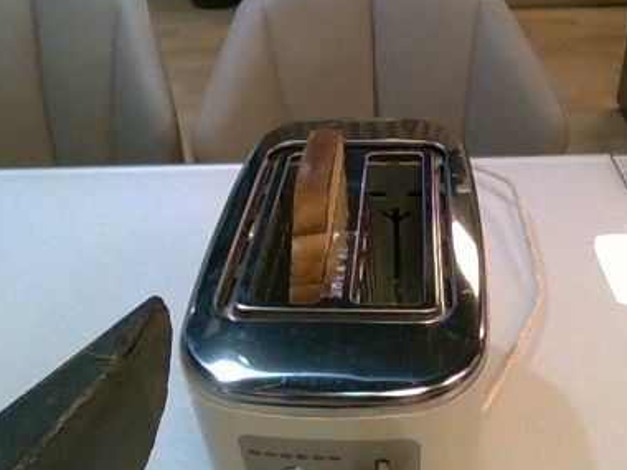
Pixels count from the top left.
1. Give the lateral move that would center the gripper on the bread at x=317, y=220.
left by 4.5 centimeters
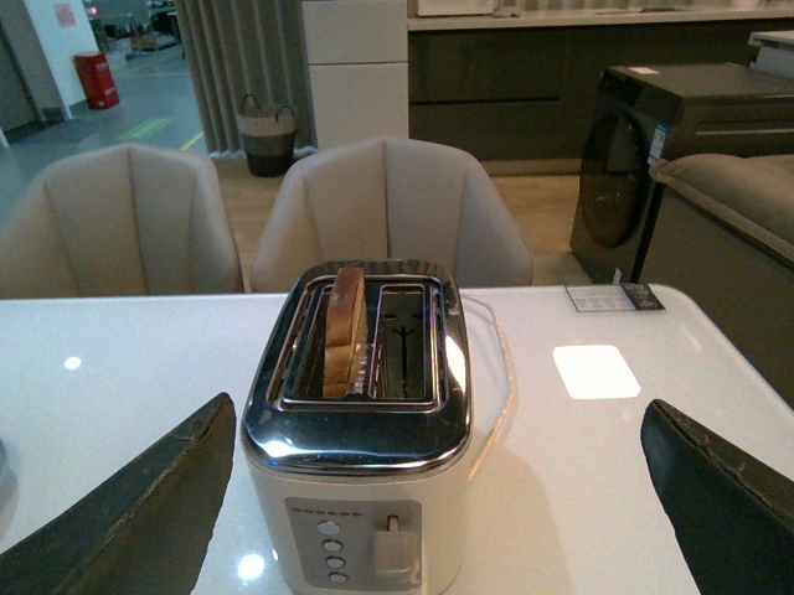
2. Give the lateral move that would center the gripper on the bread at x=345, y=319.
left by 4.5 centimeters
